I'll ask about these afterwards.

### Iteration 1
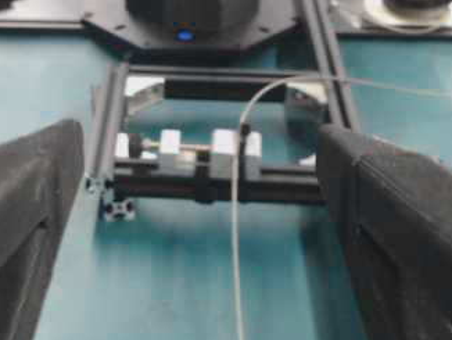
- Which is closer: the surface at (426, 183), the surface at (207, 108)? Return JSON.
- {"estimate": "surface at (426, 183)"}

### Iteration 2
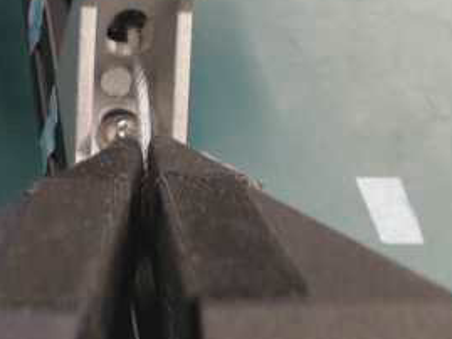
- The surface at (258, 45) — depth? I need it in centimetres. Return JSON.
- {"estimate_cm": 26.1}
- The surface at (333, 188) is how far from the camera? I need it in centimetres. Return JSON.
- {"estimate_cm": 23.6}
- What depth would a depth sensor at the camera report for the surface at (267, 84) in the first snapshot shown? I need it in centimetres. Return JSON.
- {"estimate_cm": 69.4}
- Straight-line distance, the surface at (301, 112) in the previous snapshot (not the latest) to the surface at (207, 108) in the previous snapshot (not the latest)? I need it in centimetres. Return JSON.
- {"estimate_cm": 7.5}
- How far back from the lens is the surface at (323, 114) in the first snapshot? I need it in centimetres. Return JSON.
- {"estimate_cm": 67.2}
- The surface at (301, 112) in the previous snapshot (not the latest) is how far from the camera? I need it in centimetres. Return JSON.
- {"estimate_cm": 70.2}
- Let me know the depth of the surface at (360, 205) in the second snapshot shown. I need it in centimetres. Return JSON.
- {"estimate_cm": 15.4}
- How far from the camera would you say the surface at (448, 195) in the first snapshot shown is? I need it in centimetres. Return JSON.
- {"estimate_cm": 11.9}
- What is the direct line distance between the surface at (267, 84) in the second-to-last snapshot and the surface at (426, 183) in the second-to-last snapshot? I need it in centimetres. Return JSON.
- {"estimate_cm": 57.4}
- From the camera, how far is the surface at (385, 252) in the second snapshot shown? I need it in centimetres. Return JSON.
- {"estimate_cm": 14.5}
